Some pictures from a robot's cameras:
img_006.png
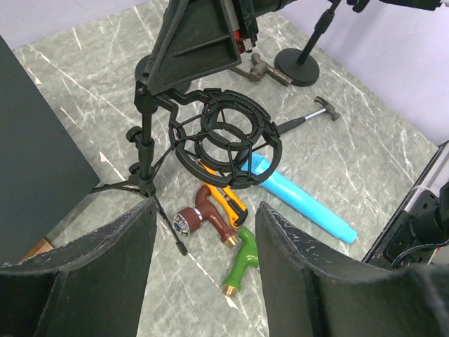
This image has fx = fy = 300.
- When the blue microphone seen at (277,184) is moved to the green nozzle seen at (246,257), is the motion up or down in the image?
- Down.
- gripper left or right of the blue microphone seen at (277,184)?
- Left.
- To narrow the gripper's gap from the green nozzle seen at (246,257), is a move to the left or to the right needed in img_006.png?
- Right.
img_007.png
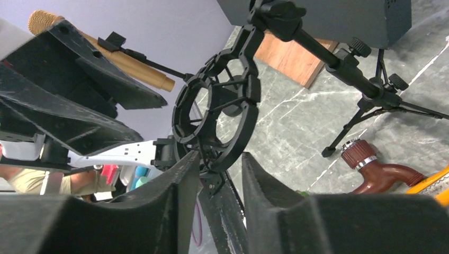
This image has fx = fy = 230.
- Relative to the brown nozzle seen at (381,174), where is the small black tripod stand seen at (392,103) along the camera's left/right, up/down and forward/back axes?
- Right 0.002 m / up 0.085 m / back 0.017 m.
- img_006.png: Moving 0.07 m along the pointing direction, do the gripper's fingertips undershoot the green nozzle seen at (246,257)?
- Yes.
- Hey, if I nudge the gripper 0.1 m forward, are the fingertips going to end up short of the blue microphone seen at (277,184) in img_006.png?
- Yes.
